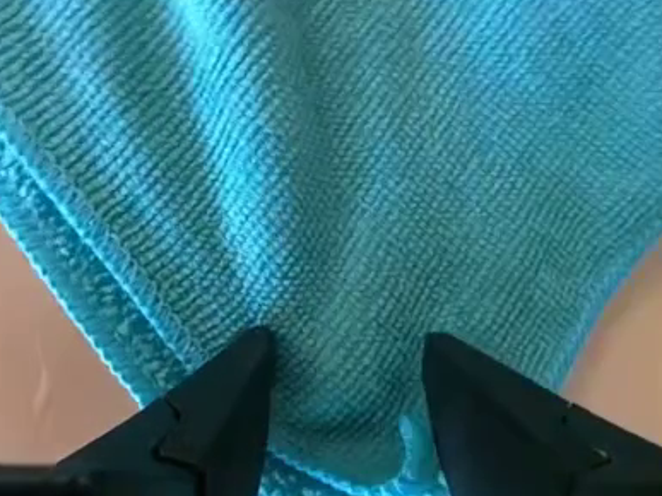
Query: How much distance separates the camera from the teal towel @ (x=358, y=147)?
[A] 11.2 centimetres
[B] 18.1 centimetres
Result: [A]
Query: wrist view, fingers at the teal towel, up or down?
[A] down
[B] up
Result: [B]
